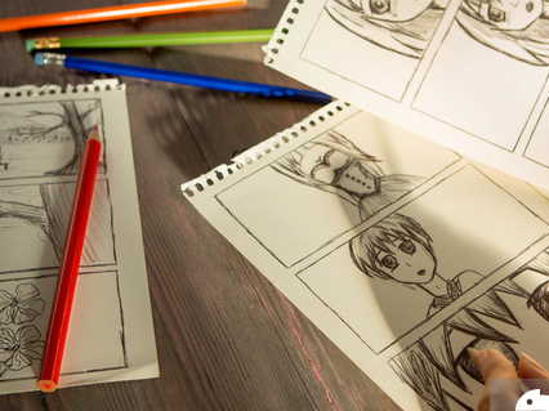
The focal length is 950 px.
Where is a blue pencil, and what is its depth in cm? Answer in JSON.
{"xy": [182, 77], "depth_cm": 53.2}
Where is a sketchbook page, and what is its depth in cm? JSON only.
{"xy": [431, 262], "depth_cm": 46.1}
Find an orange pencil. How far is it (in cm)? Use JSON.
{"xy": [119, 12], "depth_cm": 56.3}
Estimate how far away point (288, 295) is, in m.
0.452
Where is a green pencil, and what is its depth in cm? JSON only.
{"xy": [152, 39], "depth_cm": 55.0}
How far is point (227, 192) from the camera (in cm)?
48.6
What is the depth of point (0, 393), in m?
0.421
